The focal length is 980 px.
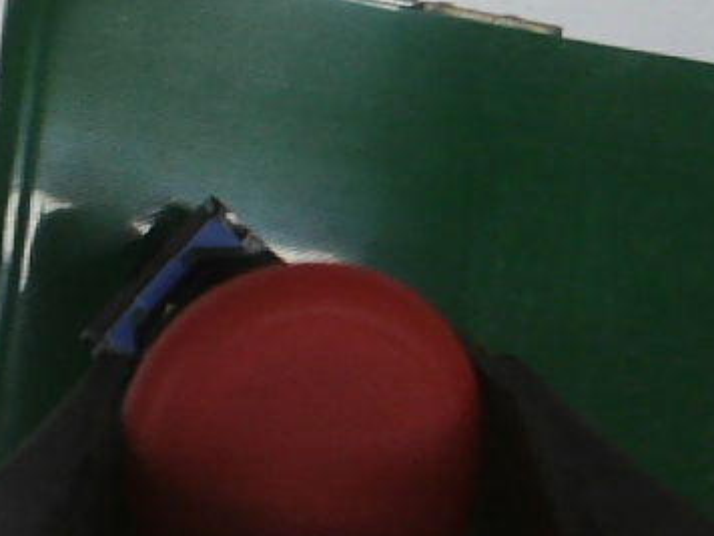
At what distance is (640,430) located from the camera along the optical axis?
0.694ft

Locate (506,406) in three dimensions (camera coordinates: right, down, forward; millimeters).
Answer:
(16, 15, 109)

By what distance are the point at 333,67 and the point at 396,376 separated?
99mm

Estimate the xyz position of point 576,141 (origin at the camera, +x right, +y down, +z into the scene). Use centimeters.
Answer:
(4.6, -2.7, 20.7)

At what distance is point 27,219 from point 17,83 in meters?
0.03

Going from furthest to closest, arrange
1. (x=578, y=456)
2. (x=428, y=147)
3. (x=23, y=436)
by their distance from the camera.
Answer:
1. (x=428, y=147)
2. (x=23, y=436)
3. (x=578, y=456)

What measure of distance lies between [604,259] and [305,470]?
0.12 m

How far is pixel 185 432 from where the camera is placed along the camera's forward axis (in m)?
0.10

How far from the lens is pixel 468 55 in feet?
0.66

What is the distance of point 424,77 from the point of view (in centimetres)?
19.8

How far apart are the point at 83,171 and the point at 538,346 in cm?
9.7

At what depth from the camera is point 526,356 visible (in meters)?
0.20

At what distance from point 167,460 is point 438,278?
104mm

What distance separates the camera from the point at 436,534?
0.356 feet

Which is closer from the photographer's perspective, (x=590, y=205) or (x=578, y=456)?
(x=578, y=456)

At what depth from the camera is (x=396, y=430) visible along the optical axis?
0.11 m

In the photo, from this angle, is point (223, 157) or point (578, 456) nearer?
point (578, 456)

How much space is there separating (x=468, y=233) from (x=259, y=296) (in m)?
0.10

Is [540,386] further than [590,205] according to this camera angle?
No

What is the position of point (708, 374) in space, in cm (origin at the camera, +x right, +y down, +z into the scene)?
(7.4, 2.2, 21.6)

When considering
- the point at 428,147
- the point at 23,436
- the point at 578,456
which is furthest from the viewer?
the point at 428,147

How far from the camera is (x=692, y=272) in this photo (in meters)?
0.21

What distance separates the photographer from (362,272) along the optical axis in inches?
4.59
